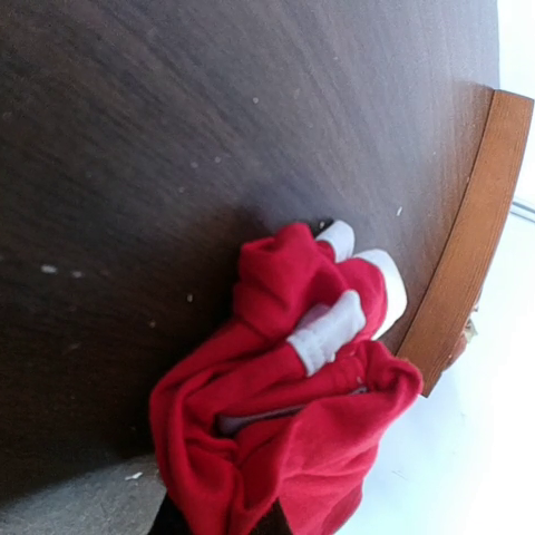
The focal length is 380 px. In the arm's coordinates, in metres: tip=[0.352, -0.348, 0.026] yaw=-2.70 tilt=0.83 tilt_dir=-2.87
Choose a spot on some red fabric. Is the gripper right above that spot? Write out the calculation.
Red fabric: at (305, 457)
Where the gripper would land: (222, 470)
Error right in the picture: about 0.003 m
Error up in the picture: about 0.026 m
Picture right, in the arm's axes = (cos(yaw), sin(yaw)) = (cos(-2.70), sin(-2.70)) = (-0.904, -0.427)
Picture up, in the arm's axes = (-sin(yaw), cos(yaw)) = (0.427, -0.904)
Move = error right * picture right + error up * picture up = 0.003 * (-0.904, -0.427) + 0.026 * (0.427, -0.904) = (0.008, -0.025) m
Target = tip + move = (0.352, -0.348) + (0.008, -0.025) = (0.360, -0.373) m
Distance to move = sqrt(0.008^2 + (-0.025)^2) = 0.026 m
Lined up (within 0.02 m)? 0.026 >= 0.02, so no
